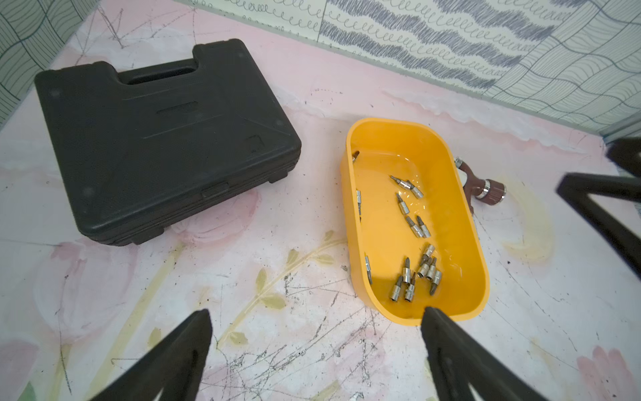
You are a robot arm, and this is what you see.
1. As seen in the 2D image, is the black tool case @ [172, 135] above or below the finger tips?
above
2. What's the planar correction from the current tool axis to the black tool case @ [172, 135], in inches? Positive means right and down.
[-6.0, -1.3]
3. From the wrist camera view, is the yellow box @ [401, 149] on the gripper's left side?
no
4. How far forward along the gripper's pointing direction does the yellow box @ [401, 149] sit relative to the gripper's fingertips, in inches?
11.8
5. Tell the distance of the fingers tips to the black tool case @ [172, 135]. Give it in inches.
9.4
